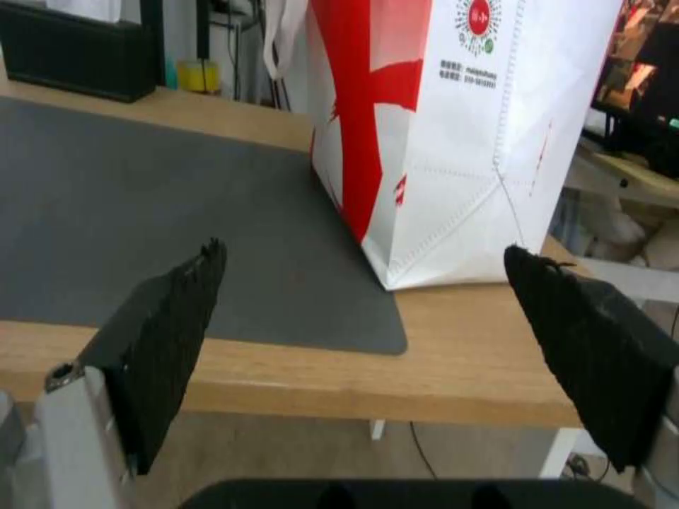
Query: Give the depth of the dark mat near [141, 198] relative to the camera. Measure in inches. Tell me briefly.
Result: Maybe 16.9 inches.
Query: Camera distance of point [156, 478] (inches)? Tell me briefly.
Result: 41.9 inches.
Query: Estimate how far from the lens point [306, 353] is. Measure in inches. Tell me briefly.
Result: Around 12.2 inches.
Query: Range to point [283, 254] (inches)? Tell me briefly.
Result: That's 15.9 inches.
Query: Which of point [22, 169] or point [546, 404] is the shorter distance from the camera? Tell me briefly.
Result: point [546, 404]
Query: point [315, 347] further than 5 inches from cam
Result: Yes
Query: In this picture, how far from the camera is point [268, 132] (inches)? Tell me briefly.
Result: The depth is 27.3 inches.
